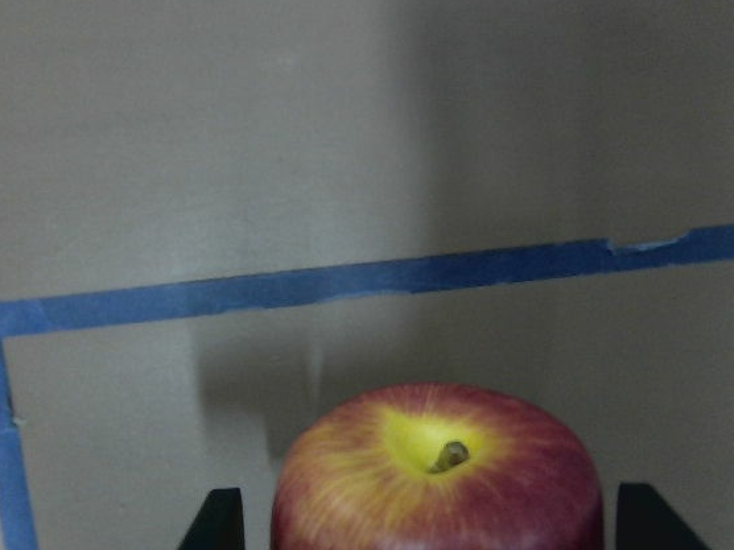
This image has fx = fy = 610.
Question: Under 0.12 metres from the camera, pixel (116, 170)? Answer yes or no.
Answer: No.

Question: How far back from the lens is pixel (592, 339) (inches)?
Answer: 6.9

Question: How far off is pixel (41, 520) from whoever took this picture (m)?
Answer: 0.180

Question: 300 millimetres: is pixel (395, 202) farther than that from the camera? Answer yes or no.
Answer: No.

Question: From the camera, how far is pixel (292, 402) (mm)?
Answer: 176

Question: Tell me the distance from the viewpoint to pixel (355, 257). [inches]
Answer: 6.7

